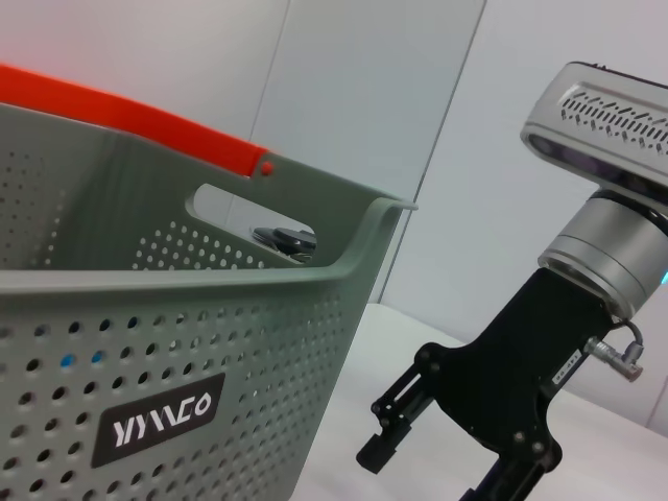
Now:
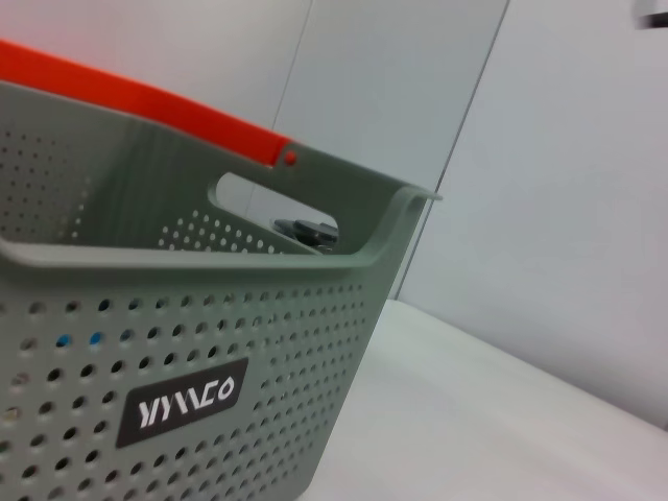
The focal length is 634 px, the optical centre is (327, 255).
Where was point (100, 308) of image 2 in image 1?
[70, 331]
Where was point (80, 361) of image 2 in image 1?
[52, 384]
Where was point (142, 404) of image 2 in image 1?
[117, 424]
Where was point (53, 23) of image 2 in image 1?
[25, 37]
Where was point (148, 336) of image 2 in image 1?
[121, 356]
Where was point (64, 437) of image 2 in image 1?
[37, 460]
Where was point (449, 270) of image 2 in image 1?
[430, 273]
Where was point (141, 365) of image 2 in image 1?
[114, 385]
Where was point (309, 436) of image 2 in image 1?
[290, 447]
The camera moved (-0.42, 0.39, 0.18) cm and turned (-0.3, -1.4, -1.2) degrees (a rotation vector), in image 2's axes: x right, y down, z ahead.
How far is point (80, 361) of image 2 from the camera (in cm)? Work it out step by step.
In image 1: (52, 384)
Lens distortion: small
Without the rotation = (52, 384) rotated by (0.3, 1.4, 1.2) degrees = (68, 374)
Parallax in y = 374 - 361 = 13 px
Pixels from centre = 374 - 255 = 119 px
Depth = (focal length × move down - pixels from centre × move ahead) / parallax = (634 × 0.39 - 119 × 0.18) / 13 = (247.26 - 21.42) / 13 = 225.84 / 13 = 17.4 cm
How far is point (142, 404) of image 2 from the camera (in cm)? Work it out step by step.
In image 1: (117, 424)
Lens distortion: small
Without the rotation = (117, 424) rotated by (0.3, 1.4, 1.2) degrees = (131, 415)
Parallax in x = 131 - 142 = -11 px
Pixels from centre = 131 - 327 = -196 px
Depth = (focal length × move right - pixels from centre × move ahead) / parallax = (634 × (-0.42) - (-196) × 0.18) / (-11) = (-266.28 - (-35.28)) / (-11) = -231 / (-11) = 21.0 cm
